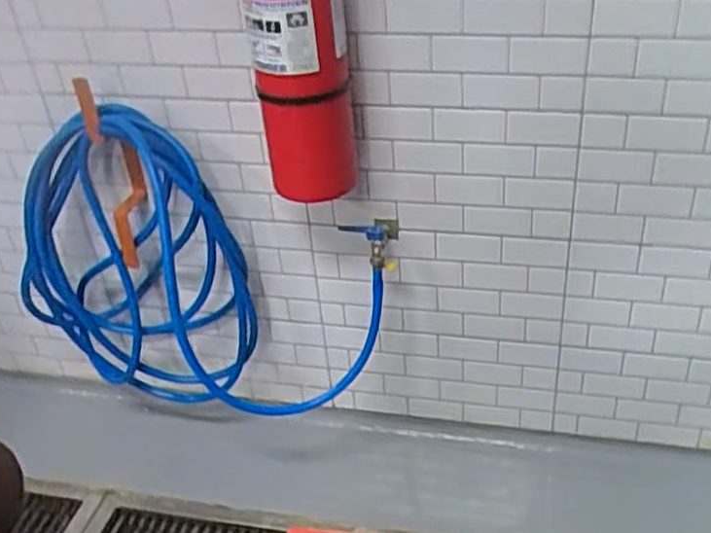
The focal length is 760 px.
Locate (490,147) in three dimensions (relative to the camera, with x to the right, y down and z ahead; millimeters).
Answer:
(253, -223, 1406)

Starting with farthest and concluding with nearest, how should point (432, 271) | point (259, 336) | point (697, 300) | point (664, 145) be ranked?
1. point (259, 336)
2. point (432, 271)
3. point (697, 300)
4. point (664, 145)

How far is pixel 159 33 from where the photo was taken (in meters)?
1.56

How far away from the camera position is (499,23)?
1404 millimetres

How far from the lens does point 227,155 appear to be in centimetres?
161.0

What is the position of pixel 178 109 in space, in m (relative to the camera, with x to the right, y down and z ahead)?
(-0.372, -0.331, 1.622)

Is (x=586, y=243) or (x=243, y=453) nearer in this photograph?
(x=586, y=243)

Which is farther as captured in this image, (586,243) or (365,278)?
(365,278)

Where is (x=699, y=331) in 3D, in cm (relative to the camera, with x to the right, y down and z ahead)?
(67.0, 12.6, 144.0)

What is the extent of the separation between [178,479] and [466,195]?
116.9cm

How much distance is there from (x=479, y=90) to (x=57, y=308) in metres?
1.08

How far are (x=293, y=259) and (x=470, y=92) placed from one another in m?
0.54

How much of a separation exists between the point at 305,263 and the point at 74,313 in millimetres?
551

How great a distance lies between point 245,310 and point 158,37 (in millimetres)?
626

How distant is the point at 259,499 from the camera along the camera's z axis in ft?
6.52

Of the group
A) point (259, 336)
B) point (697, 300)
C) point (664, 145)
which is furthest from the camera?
point (259, 336)

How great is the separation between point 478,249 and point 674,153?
418mm

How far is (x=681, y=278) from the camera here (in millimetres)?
1385

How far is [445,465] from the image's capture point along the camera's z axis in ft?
5.95

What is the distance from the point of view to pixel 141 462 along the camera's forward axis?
2.10 m

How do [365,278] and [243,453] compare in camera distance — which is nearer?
[365,278]

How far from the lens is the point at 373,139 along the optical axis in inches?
58.56

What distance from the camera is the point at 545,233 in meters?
1.44
